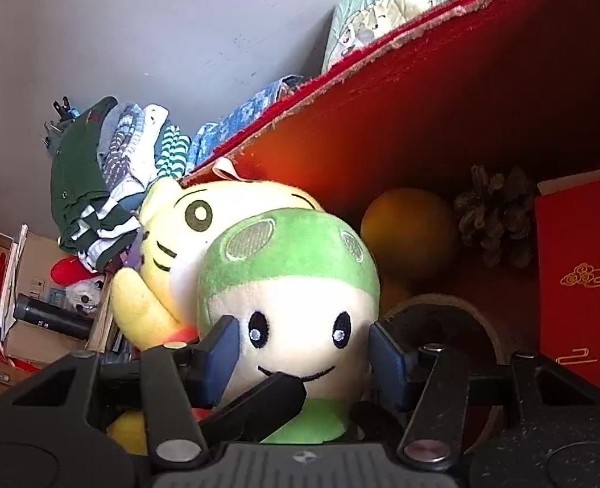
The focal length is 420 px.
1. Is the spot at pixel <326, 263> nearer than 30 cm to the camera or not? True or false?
true
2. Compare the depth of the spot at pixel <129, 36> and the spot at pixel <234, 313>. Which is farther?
The spot at pixel <129, 36>.
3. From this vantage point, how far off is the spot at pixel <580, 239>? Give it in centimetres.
Depth: 14.8 cm.
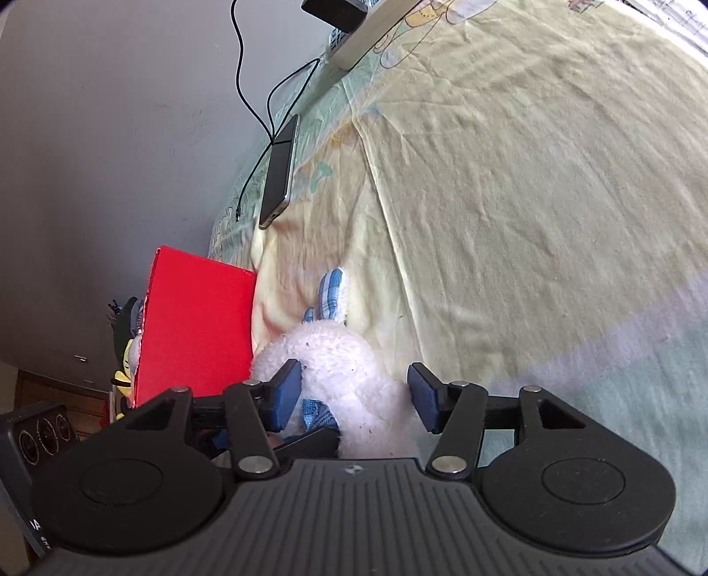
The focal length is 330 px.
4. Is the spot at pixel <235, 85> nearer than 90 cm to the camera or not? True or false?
true
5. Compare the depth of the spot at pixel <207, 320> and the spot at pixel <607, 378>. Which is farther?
The spot at pixel <207, 320>.
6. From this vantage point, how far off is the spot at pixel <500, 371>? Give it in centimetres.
Depth: 13.4 cm.
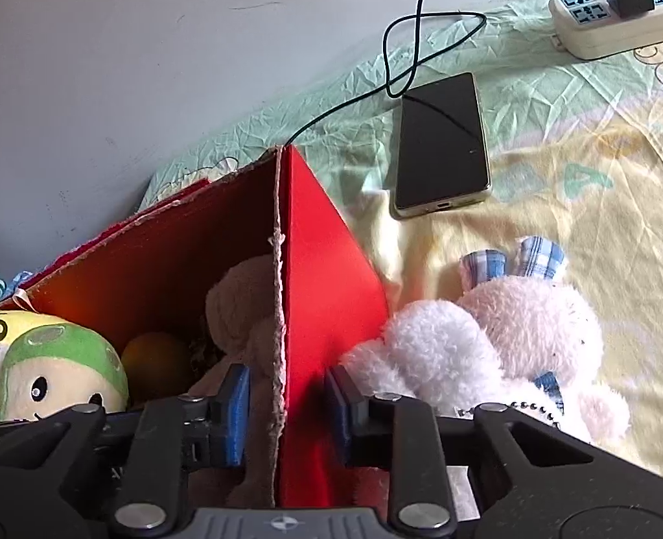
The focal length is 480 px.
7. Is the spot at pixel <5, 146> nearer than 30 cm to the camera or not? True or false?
false
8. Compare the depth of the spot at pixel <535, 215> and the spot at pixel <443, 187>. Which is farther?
The spot at pixel <443, 187>.
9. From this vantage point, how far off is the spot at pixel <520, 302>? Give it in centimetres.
Depth: 19.5 cm.
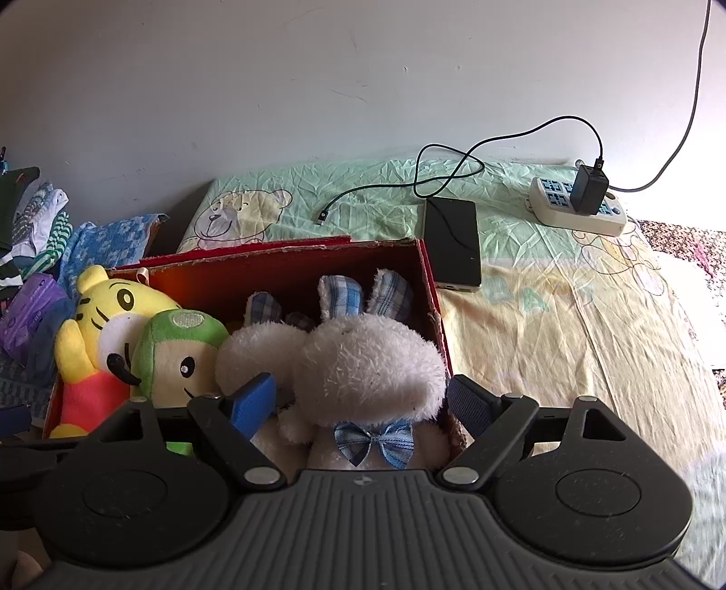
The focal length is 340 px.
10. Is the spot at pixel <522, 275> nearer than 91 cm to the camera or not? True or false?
true
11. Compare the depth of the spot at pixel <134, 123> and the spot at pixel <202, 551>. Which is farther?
The spot at pixel <134, 123>.
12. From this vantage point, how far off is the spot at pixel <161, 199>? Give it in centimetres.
Depth: 60.2 cm.
